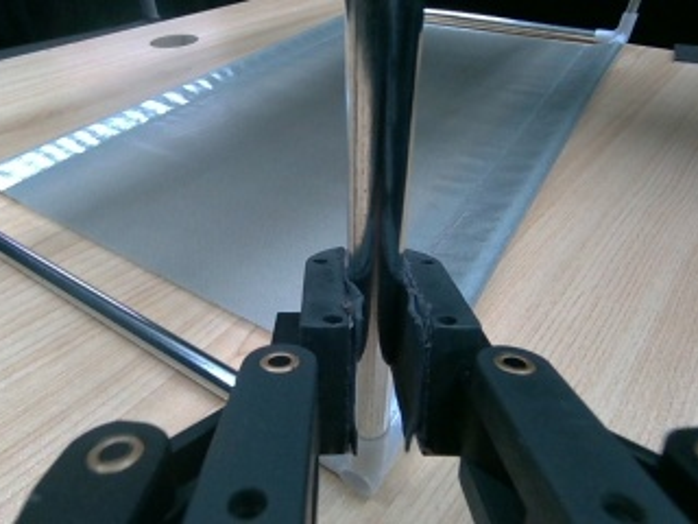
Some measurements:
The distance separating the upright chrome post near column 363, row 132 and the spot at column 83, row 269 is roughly 18.2cm.
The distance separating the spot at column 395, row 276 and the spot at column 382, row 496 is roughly 6.5cm.
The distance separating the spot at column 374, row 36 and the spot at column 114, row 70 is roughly 44.2cm.
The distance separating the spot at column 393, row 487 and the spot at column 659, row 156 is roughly 26.5cm.
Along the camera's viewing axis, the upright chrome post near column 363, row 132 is 7.0cm out.
